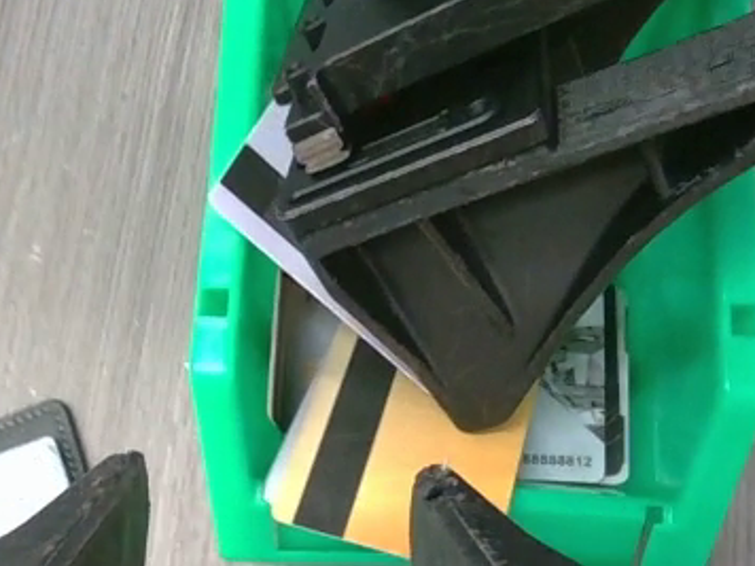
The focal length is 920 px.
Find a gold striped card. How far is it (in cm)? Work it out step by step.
Location: (367, 435)
Opposite edges: (294, 417), (511, 498)
Apparent span = √((511 − 294)² + (498 − 417)²) = 232 px
True span ≈ 5.5 cm
Distance from the camera = focal length × true span / apparent span = 920 × 5.5 / 232 = 21.8 cm
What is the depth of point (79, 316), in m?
0.287
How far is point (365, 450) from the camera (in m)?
0.222
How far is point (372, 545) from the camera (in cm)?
21.8
